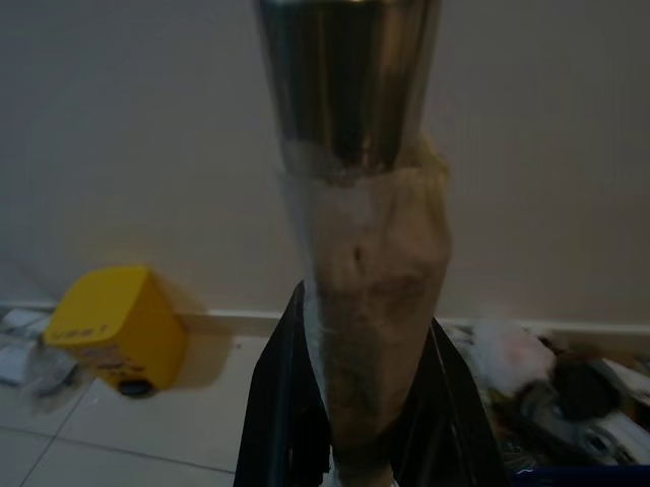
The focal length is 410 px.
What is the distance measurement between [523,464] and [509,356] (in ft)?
0.660

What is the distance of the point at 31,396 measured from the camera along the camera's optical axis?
3.757ft

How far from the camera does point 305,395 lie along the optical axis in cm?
6.5

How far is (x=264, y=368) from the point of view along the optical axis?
2.78 inches

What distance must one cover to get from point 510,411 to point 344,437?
2.937 ft

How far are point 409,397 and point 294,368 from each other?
20mm

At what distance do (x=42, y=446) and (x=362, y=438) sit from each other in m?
1.312

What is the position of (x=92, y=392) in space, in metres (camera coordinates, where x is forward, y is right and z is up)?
(1.134, -0.655, -0.415)

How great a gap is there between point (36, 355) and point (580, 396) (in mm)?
1403

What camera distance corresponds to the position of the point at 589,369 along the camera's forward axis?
2.765 feet

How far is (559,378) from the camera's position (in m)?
0.846

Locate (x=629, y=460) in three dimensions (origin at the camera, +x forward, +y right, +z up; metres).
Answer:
(0.745, 0.561, -0.397)

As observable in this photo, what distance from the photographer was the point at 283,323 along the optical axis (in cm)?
7.8

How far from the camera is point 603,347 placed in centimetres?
87.6

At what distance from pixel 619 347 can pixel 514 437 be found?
31.3 centimetres

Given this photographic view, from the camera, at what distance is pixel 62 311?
3.244ft

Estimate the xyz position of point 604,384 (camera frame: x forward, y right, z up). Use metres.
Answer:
(0.818, 0.570, -0.283)

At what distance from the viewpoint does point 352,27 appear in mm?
50
